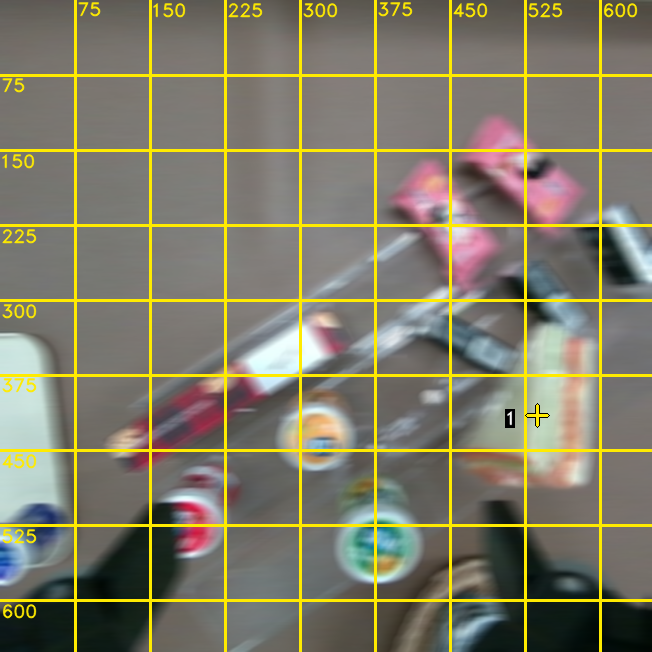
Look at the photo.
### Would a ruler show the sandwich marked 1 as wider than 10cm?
Nope

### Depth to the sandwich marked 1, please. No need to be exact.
About 38cm

